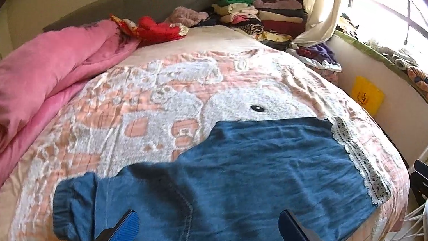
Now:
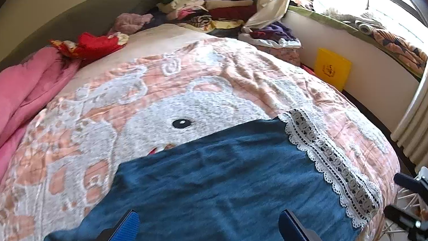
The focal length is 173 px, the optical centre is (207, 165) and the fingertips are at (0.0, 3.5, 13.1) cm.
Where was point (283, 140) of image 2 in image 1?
[328, 135]
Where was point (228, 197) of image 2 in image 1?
[297, 160]
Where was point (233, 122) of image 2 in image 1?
[296, 116]
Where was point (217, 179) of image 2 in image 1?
[289, 147]
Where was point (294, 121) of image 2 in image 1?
[337, 125]
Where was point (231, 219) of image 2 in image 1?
[299, 173]
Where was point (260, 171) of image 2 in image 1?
[315, 150]
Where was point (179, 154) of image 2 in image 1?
[262, 126]
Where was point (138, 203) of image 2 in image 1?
[236, 149]
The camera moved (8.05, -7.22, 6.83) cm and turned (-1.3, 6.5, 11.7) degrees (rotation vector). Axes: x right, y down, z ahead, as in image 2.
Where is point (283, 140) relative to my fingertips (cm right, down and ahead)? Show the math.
Same point in image 1: (328, 135)
Lens distortion: too large to triangulate
Depth by eye ≈ 22.3 cm
Right of the camera ≈ 10.5 cm
Down from the camera ≈ -3.4 cm
From the fingertips = (right, down, depth) - fingertips = (10.5, -3.4, 22.3) - (0.0, 3.5, 13.1) = (10.5, -6.9, 9.2) cm
Between the fingers? no
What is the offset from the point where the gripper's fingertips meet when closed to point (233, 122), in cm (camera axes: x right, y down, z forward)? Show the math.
Same point in image 1: (296, 116)
Lens distortion: too large to triangulate
Depth by eye ≈ 25.5 cm
Right of the camera ≈ 4.0 cm
Down from the camera ≈ -6.5 cm
From the fingertips = (right, down, depth) - fingertips = (4.0, -6.5, 25.5) - (0.0, 3.5, 13.1) = (4.0, -10.0, 12.4) cm
Between the fingers? no
